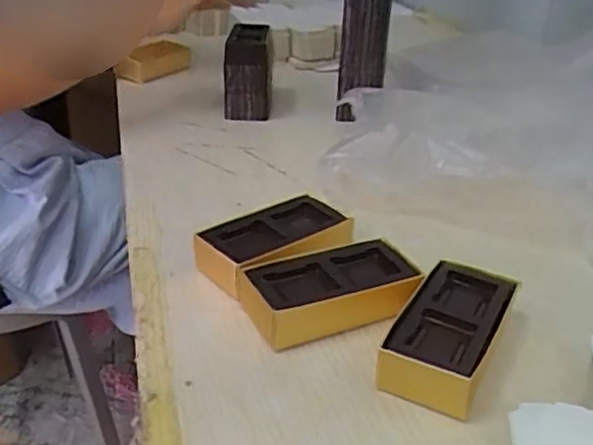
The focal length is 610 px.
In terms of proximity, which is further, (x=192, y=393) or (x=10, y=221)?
(x=10, y=221)

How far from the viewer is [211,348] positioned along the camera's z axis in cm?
39.4

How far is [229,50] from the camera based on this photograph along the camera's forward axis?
2.345 ft

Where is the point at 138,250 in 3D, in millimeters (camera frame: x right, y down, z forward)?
(-128, 23, 494)

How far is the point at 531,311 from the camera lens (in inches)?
17.35

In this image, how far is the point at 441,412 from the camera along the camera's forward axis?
34.9 cm

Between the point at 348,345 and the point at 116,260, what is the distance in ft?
1.845

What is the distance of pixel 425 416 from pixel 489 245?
0.698 ft

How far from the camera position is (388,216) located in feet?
1.870

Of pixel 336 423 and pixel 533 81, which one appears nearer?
pixel 336 423

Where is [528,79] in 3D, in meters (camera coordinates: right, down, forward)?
(0.221, -0.136, 0.584)

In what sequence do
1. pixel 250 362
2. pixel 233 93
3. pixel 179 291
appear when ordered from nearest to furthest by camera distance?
pixel 250 362 < pixel 179 291 < pixel 233 93

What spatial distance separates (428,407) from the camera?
0.352m

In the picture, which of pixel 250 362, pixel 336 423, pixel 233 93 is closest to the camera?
pixel 336 423

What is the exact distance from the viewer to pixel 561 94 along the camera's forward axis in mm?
552

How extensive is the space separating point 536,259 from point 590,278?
0.136 ft

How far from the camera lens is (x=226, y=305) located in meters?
0.431

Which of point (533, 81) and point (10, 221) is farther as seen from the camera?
point (10, 221)

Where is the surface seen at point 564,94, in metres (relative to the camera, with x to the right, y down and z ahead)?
(0.240, -0.114, 0.547)

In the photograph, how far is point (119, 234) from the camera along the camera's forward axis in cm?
88.7

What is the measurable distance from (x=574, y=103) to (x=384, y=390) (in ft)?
1.055

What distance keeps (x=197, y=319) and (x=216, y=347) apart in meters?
0.031

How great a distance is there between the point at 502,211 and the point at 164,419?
34.4 cm
